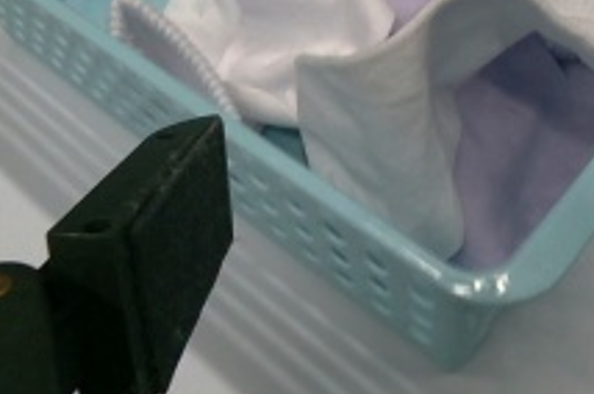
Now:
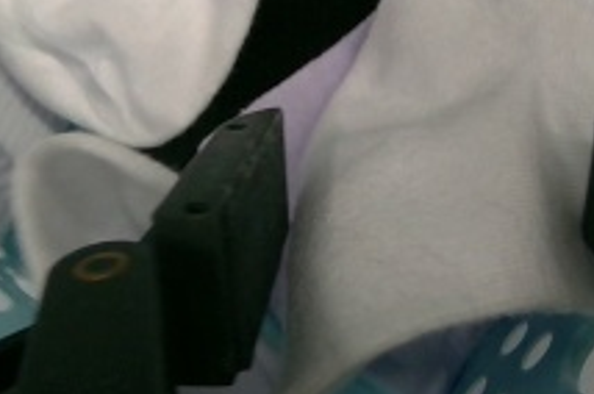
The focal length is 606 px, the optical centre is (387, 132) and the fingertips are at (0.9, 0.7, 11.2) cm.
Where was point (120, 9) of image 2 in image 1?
[297, 64]
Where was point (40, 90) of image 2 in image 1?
[251, 104]
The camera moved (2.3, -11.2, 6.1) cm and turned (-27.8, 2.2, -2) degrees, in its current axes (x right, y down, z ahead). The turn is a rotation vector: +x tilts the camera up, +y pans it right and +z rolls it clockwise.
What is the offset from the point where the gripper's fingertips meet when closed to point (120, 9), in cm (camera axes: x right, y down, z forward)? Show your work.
Match in image 1: (297, 64)
Lens distortion: small
Without the rotation = (297, 64) rotated by (27.8, -2.2, 2) degrees = (261, -286)
Parallax in y = -286 - 9 = -295 px
Pixels from centre = -286 - 132 = -418 px
Depth = (focal length × move down - pixels from centre × move ahead) / parallax = (606 × (-11.2) - (-418) × 6.1) / (-295) = (-6787.2 - (-2549.8)) / (-295) = -4237.4 / (-295) = 14.4 cm
Right of the camera = (x - centre x) × depth / focal length = (120 - 387) × 14.4 / 606 = -6.3 cm
Down from the camera = (y - centre y) × depth / focal length = (9 - 132) × 14.4 / 606 = -2.9 cm
Offset = (right, down, depth) - fingertips = (-6.3, -2.9, 14.4) - (0.9, 0.7, 11.2) = (-7.2, -3.6, 3.2) cm
Between the fingers? no
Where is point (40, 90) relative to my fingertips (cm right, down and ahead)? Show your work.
Match in image 1: (251, 104)
Lens distortion: small
Without the rotation = (251, 104) rotated by (27.8, -2.2, 2) degrees = (209, -233)
Parallax in y = -233 - 90 = -323 px
Pixels from centre = -233 - 132 = -365 px
Depth = (focal length × move down - pixels from centre × move ahead) / parallax = (606 × (-11.2) - (-365) × 6.1) / (-323) = (-6787.2 - (-2226.5)) / (-323) = -4560.7 / (-323) = 14.1 cm
Right of the camera = (x - centre x) × depth / focal length = (40 - 387) × 14.1 / 606 = -8.1 cm
Down from the camera = (y - centre y) × depth / focal length = (90 - 132) × 14.1 / 606 = -1.0 cm
Offset = (right, down, depth) - fingertips = (-8.1, -1.0, 14.1) - (0.9, 0.7, 11.2) = (-9.0, -1.7, 2.9) cm
Between the fingers? no
